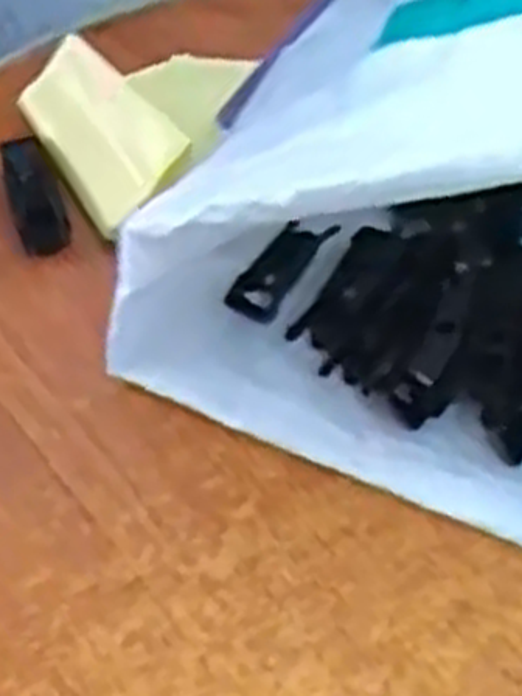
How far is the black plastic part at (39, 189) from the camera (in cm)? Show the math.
Edge pixels: (20, 137), (50, 255)
Physical span ≈ 5.1 cm
Span in pixels = √((50 - 20)² + (255 - 137)²) = 122 px
Focal length ≈ 1220 px
Distance from the camera = focal length × physical span / span in pixels = 1220 × 5.1 / 122 = 51.0 cm
